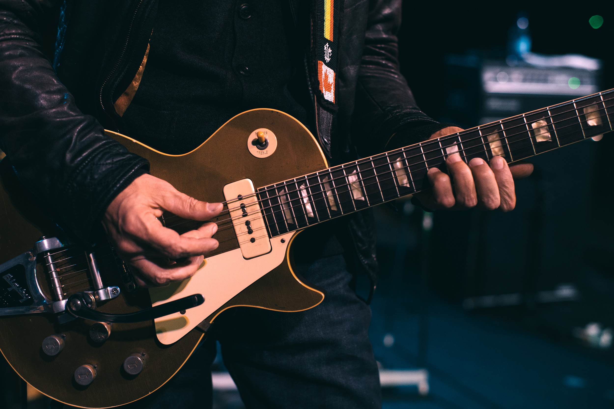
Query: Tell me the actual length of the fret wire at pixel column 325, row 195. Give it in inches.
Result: 2.2 in
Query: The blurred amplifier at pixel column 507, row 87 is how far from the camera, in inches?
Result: 65.7 in
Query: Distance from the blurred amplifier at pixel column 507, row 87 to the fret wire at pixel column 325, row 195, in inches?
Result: 51.5 in
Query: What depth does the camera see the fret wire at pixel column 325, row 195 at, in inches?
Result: 23.0 in
